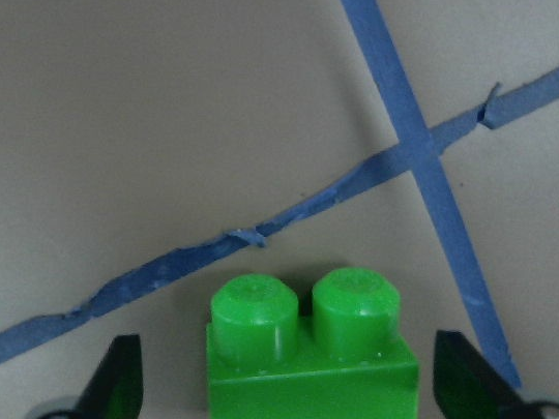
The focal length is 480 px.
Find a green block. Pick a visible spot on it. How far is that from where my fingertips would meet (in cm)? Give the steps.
Where the fingertips would meet: at (284, 343), depth ≈ 16.0 cm
Green block: at (341, 362), depth ≈ 14.3 cm
Ahead = object depth − fingertip depth = 14.3 − 16.0 = -1.7 cm
Right of the fingertips ≈ 1.5 cm
Down from the fingertips ≈ -0.1 cm
Straight-line distance = √(ahead² + right² + down²) = √((-1.7)² + 1.5² + (-0.1)²) = 2.3 cm
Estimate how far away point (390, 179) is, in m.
0.162
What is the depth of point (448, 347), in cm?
13.5
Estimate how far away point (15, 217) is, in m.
0.154
